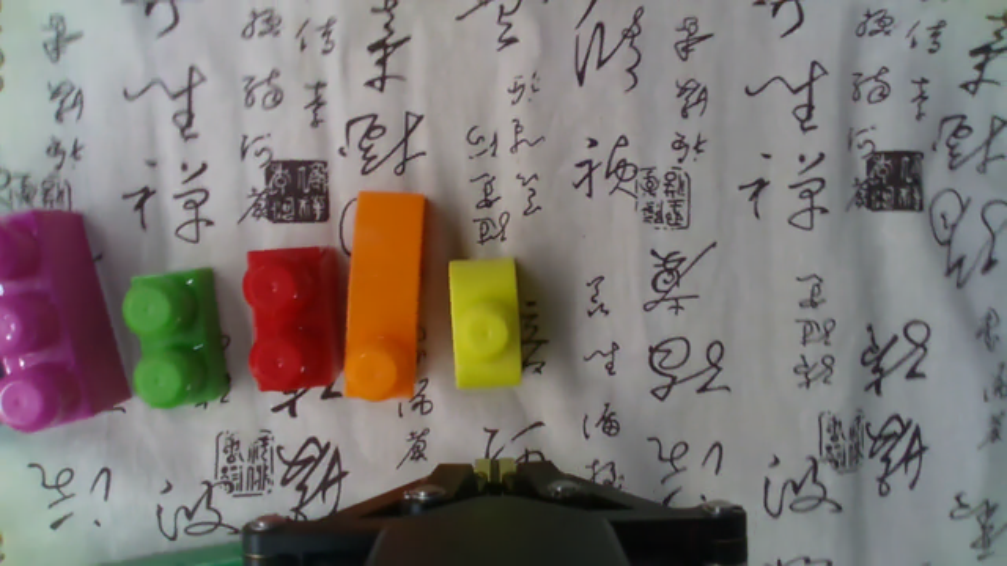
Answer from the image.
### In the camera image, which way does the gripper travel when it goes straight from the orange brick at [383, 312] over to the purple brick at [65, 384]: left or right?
left

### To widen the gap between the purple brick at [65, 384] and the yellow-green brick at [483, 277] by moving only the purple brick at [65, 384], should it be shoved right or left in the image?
left

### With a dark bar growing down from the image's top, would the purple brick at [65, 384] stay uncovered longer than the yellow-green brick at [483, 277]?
yes

